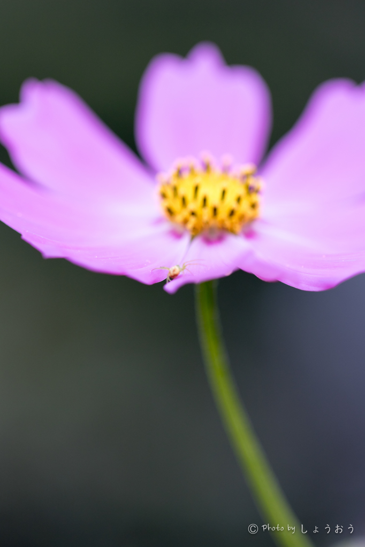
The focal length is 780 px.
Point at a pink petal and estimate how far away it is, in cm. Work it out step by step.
Pixel: (201, 109)
Opposite edges: (137, 107), (270, 110)
Size in the image = √((270 - 137)² + (110 - 107)²) = 133 px
Real size ≈ 2.3 cm
Distance = focal length × real size / size in the image = 780 × 2.3 / 133 = 13.5 cm
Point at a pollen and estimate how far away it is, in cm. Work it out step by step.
Pixel: (210, 196)
Opposite edges: (159, 194), (258, 198)
Size in the image = √((258 - 159)² + (198 - 194)²) = 99 px
Real size ≈ 1.5 cm
Distance = focal length × real size / size in the image = 780 × 1.5 / 99 = 11.8 cm
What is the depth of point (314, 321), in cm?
18.4
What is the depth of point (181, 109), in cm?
13.8
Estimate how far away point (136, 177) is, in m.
0.13
